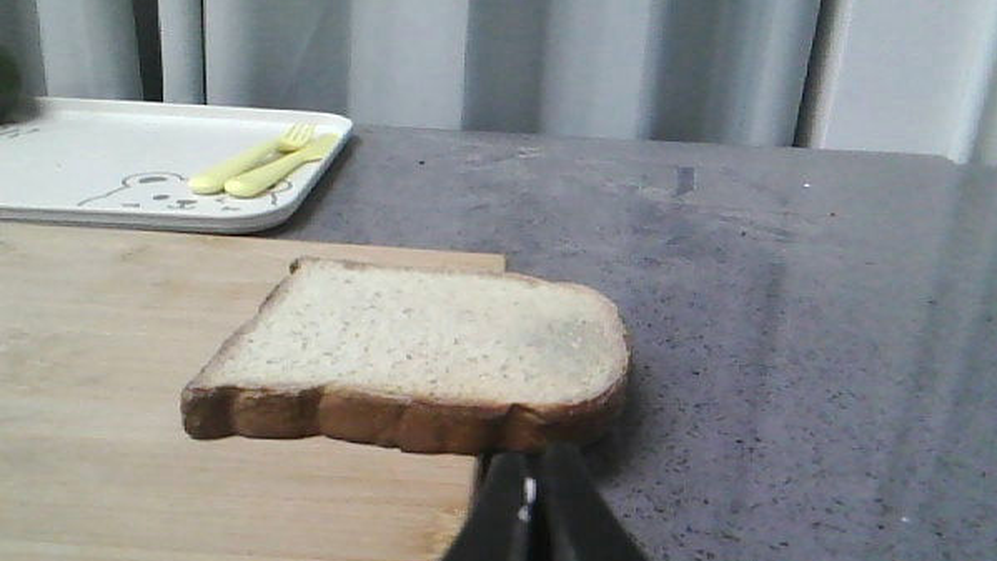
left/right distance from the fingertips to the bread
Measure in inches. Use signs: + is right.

-2

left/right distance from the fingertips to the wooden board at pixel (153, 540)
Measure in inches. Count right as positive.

-4

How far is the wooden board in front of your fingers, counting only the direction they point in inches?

3

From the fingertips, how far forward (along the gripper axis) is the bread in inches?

6

